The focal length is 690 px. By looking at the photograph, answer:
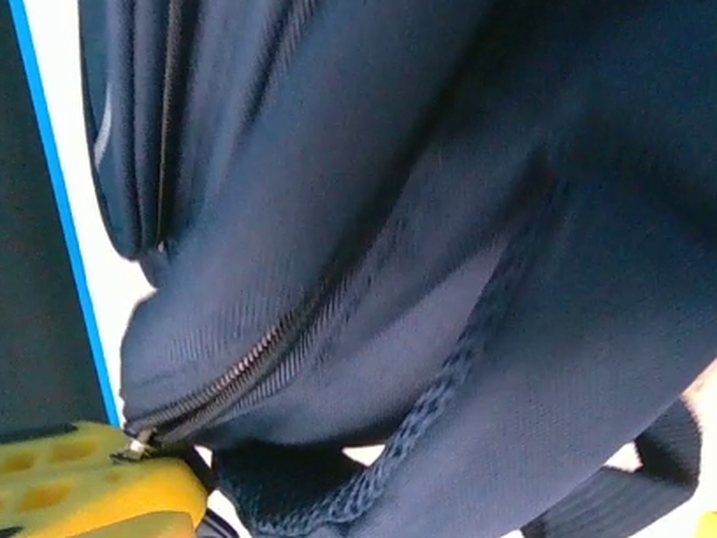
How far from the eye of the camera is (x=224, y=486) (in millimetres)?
163

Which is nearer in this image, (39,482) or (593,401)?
(593,401)

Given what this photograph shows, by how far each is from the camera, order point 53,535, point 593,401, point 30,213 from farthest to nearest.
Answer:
point 30,213
point 53,535
point 593,401

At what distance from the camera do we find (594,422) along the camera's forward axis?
106mm

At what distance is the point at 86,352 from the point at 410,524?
0.623 meters

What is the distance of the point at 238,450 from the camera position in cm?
16.3

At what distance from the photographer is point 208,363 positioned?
0.126 metres

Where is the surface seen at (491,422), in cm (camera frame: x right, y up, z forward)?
(2.1, -2.4, 10.7)

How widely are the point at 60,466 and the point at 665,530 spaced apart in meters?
0.158

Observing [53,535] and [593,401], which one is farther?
[53,535]

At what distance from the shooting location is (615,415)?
10.5cm

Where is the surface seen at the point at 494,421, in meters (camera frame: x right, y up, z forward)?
(0.022, -0.024, 0.107)

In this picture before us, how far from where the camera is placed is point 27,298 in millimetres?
655

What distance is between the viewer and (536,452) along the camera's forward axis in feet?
0.357

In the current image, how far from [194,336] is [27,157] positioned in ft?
1.987

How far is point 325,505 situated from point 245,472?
1.12 inches

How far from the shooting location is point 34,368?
0.658m
